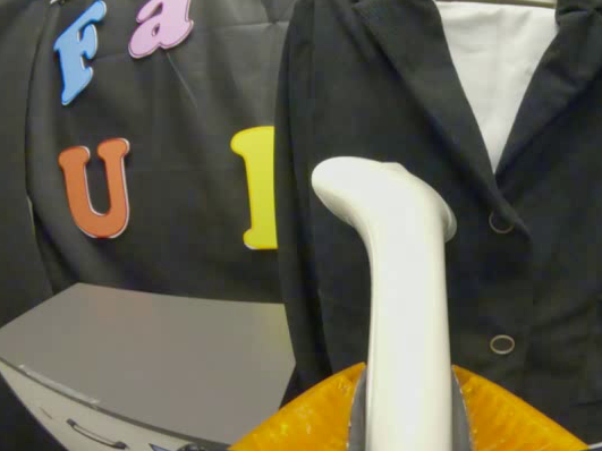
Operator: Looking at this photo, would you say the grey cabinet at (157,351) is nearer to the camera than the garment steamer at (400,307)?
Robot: nope
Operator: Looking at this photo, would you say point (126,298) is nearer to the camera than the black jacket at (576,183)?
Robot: nope
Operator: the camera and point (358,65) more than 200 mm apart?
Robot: yep
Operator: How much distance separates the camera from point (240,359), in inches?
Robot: ~16.5 in
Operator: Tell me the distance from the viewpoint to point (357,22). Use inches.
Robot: ~11.0 in
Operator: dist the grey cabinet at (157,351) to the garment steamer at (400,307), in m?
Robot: ~0.432 m
